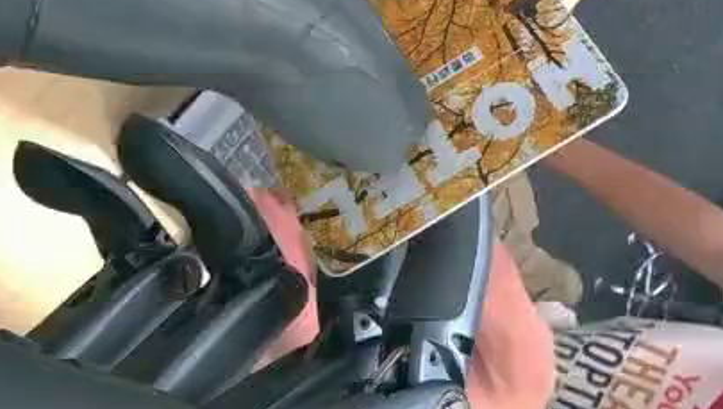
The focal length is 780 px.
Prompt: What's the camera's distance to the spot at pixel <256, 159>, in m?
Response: Approx. 0.499 meters

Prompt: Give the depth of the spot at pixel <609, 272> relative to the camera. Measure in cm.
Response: Approx. 223.0 centimeters

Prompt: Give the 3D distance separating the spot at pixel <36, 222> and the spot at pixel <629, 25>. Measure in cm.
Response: Approx. 197.2 centimeters

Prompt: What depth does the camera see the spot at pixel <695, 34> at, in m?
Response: Approx. 2.398 meters

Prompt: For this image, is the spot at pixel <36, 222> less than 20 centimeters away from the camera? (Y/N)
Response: N

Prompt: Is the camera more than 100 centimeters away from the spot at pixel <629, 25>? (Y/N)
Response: Y

